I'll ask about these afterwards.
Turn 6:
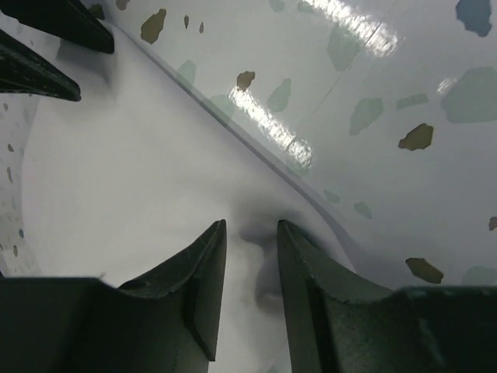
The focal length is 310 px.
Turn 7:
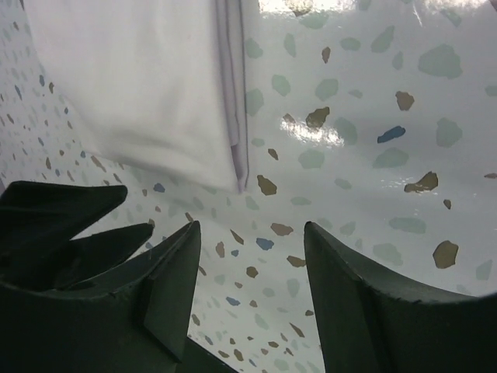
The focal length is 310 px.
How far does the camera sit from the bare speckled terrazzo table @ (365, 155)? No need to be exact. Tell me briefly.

Somewhere near 7 inches.

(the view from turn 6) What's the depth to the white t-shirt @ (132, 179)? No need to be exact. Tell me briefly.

Maybe 8 inches.

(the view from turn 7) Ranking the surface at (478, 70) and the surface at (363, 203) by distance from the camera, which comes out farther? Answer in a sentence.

The surface at (363, 203) is more distant.

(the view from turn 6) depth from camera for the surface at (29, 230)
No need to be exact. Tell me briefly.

About 13 inches.

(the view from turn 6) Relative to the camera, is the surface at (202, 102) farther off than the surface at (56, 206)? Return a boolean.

False

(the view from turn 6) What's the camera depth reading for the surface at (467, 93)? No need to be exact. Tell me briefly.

Maybe 4 inches.

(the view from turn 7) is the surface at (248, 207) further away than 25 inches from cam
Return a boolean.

False

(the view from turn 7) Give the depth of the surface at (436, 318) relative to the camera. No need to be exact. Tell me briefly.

2 inches or so.

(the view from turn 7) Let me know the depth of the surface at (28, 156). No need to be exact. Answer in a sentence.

It's roughly 20 inches from the lens.

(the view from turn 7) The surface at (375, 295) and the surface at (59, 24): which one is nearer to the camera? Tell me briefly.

The surface at (375, 295).

